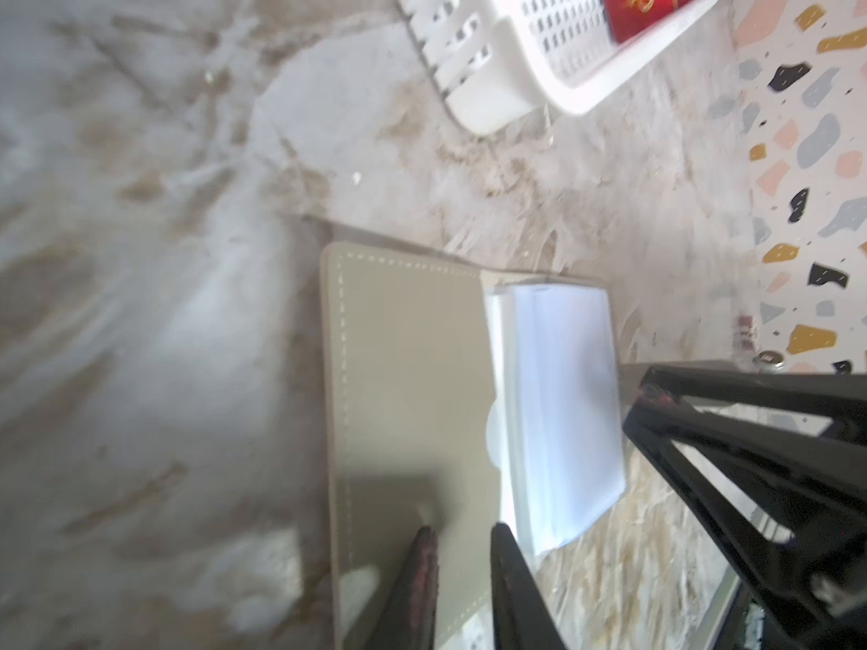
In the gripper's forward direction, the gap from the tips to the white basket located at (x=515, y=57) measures 0.05m.
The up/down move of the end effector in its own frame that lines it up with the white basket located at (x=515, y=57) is 0.11m up.
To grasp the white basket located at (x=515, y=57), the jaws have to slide right.
